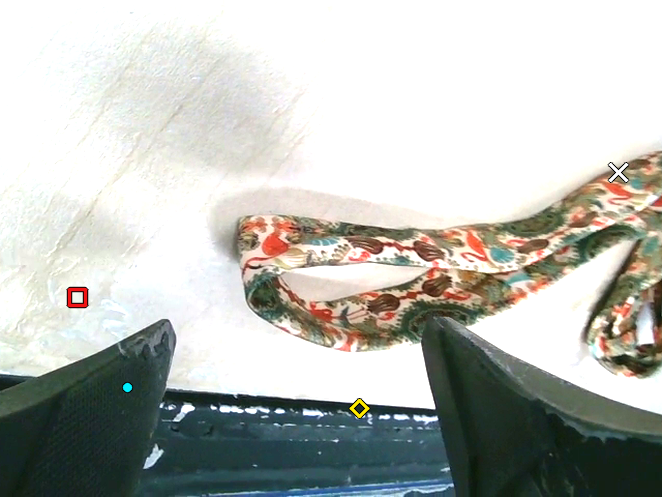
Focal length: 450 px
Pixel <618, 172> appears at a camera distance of 10.8 in.
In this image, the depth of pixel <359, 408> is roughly 10.8 in.
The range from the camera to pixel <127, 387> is 4.5 in.
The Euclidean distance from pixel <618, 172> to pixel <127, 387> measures 11.5 in.
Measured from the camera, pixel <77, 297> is 6.8 in away.
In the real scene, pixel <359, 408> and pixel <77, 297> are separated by 6.9 in, point to point.
